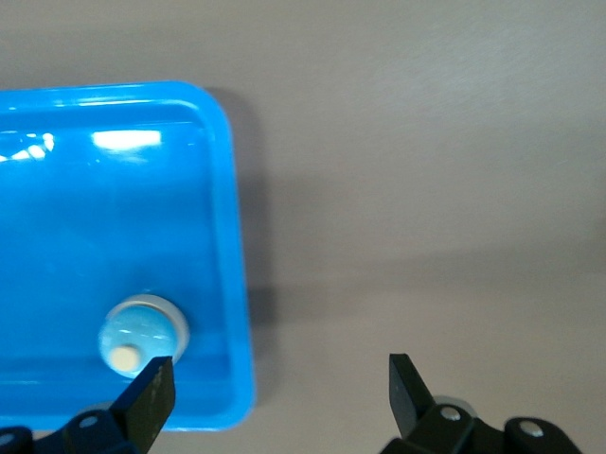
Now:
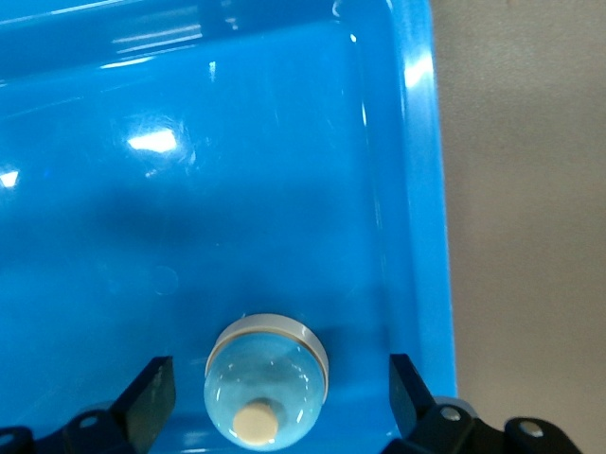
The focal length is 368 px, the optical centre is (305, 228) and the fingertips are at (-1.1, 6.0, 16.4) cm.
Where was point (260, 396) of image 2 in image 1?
[129, 343]
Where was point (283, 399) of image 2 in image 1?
[143, 345]
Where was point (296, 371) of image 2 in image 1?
[156, 329]
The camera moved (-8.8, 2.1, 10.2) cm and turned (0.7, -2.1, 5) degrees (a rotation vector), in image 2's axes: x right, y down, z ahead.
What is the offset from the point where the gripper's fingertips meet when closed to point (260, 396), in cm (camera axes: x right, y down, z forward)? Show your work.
In image 1: (129, 343)
Lens distortion: small
Without the rotation = (129, 343) rotated by (-0.7, 2.1, -5) degrees = (155, 360)
Shift in x = 155 - 260 = -105 px
Pixels from centre = 155 - 305 = -150 px
Depth = (focal length * move right - pixels from centre * move ahead) / shift = (368 * (-8.8) - (-150) * 10.2) / (-105) = (-3238.4 - (-1530)) / (-105) = -1708.4 / (-105) = 16.3 cm
Right of the camera = (x - centre x) * depth / focal length = (260 - 305) * 16.3 / 368 = -2.0 cm
Down from the camera = (y - centre y) * depth / focal length = (396 - 228) * 16.3 / 368 = 7.4 cm
Offset = (right, down, depth) - fingertips = (-2.0, 7.4, 16.3) - (-1.1, 6.0, 16.4) = (-0.9, 1.4, -0.1) cm
If I closed now, would that point be between the fingertips? maybe
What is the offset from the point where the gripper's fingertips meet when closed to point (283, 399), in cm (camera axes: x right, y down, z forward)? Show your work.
In image 1: (143, 345)
Lens distortion: small
Without the rotation = (143, 345) rotated by (-0.7, 2.1, -5) degrees = (169, 361)
Shift in x = 169 - 283 = -114 px
Pixels from centre = 169 - 305 = -136 px
Depth = (focal length * move right - pixels from centre * move ahead) / shift = (368 * (-8.8) - (-136) * 10.2) / (-114) = (-3238.4 - (-1387.2)) / (-114) = -1851.2 / (-114) = 16.2 cm
Right of the camera = (x - centre x) * depth / focal length = (283 - 305) * 16.2 / 368 = -1.0 cm
Down from the camera = (y - centre y) * depth / focal length = (399 - 228) * 16.2 / 368 = 7.5 cm
Offset = (right, down, depth) - fingertips = (-1.0, 7.5, 16.2) - (-1.1, 6.0, 16.4) = (0.1, 1.5, -0.2) cm
If I closed now, would that point be between the fingertips? maybe
